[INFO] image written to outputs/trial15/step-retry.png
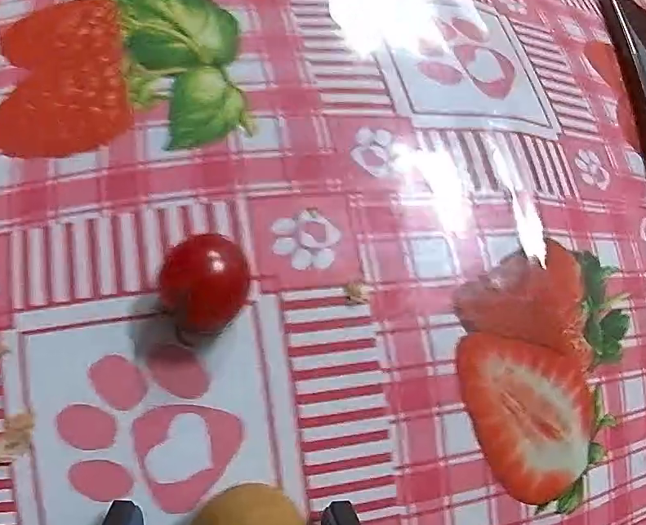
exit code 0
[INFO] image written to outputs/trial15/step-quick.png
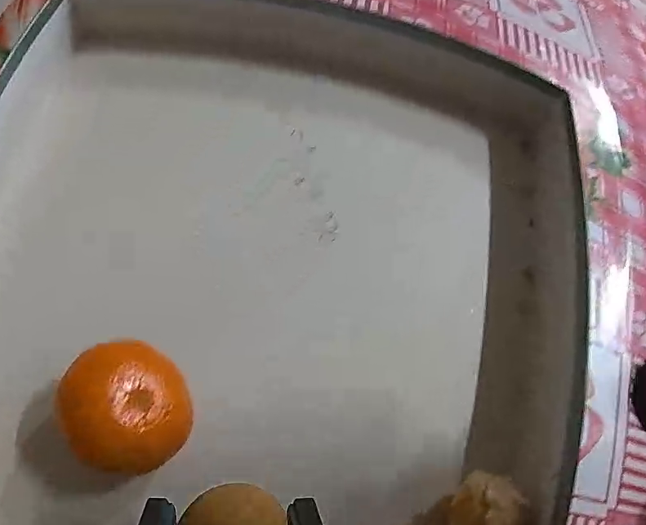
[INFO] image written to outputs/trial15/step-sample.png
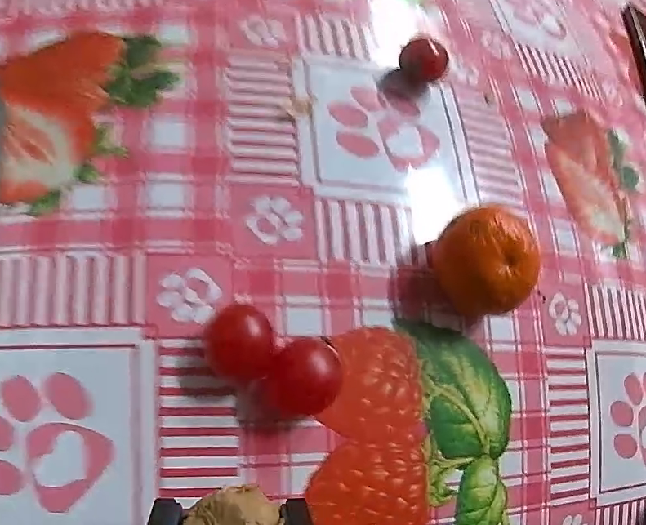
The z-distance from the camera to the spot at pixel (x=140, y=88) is 18.2 centimetres.
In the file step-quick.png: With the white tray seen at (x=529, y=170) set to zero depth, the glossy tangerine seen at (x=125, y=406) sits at -9.4 centimetres.
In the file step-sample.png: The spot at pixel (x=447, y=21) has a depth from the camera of 25.0 centimetres.
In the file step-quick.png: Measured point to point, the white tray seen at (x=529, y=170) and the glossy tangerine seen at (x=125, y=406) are 18.7 centimetres apart.
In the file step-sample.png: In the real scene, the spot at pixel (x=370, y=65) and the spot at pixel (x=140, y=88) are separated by 10.0 centimetres, point to point.
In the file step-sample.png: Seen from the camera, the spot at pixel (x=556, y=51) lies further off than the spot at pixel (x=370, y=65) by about 5.6 centimetres.
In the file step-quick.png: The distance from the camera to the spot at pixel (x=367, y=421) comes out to 15.6 centimetres.
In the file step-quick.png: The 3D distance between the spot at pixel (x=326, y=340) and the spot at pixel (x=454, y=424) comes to 5.3 centimetres.
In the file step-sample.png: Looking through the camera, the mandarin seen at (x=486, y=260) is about 16.4 centimetres away.
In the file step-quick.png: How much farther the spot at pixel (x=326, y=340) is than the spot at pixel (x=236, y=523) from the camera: 6.9 centimetres.
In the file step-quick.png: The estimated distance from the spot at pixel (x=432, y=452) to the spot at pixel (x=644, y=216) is 17.1 centimetres.
